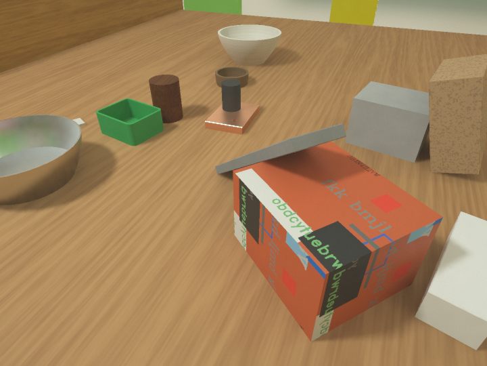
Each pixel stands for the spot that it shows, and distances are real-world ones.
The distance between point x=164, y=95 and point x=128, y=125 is 6.8 cm.
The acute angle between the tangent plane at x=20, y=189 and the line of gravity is 22 deg.
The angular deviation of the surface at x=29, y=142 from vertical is 26 deg.
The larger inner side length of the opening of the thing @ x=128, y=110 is 6.1 cm.
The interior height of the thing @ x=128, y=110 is 2.6 cm.
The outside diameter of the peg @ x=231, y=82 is 2.6 cm.
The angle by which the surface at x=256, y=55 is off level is 57 deg.
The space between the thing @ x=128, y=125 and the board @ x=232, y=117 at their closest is 5.4 cm.
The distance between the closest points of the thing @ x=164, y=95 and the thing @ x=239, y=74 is 10.6 cm.
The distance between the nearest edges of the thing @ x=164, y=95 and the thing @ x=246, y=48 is 19.3 cm.
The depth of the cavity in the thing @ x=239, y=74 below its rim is 1.5 cm.
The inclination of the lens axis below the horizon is 37 deg.
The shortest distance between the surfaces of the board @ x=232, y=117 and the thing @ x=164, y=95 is 4.2 cm.
